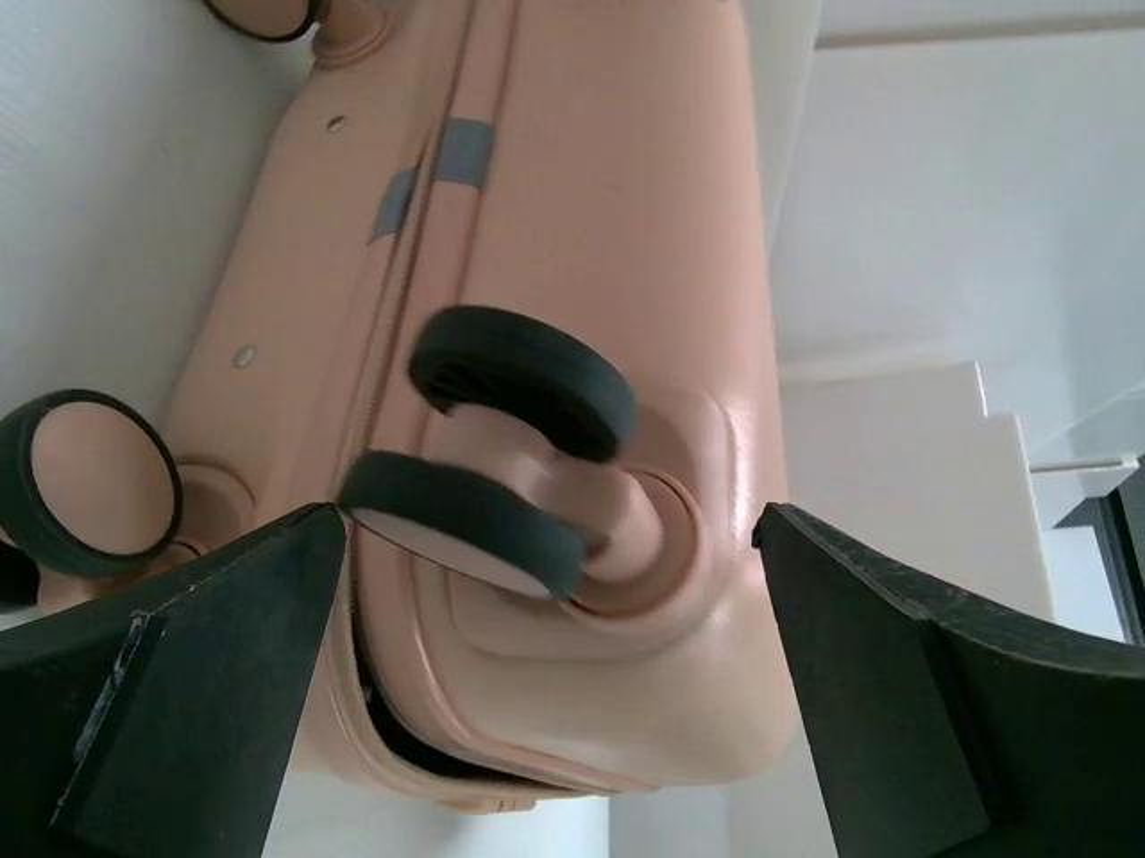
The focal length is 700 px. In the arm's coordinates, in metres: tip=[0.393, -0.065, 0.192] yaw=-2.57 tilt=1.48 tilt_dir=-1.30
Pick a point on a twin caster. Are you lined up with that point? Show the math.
Twin caster: pixel (517, 437)
Where the gripper would land if it went straight down: (97, 555)
Error right in the picture ≈ 0.005 m
Error up in the picture ≈ 0.021 m
Picture right, in the arm's axes = (cos(yaw), sin(yaw)) = (cos(-2.57), sin(-2.57)) = (-0.841, -0.541)
Picture up, in the arm's axes = (-sin(yaw), cos(yaw)) = (0.541, -0.841)
Move = error right × picture right + error up × picture up = 0.005 × (-0.841, -0.541) + 0.021 × (0.541, -0.841) = (0.007, -0.020) m
Goal = tip + move = (0.393, -0.065) + (0.007, -0.020) = (0.400, -0.085) m
Length of the move = √(0.007² + (-0.020)²) = 0.021 m
Lined up (within 0.02 m)? 0.021 ≥ 0.02, so no
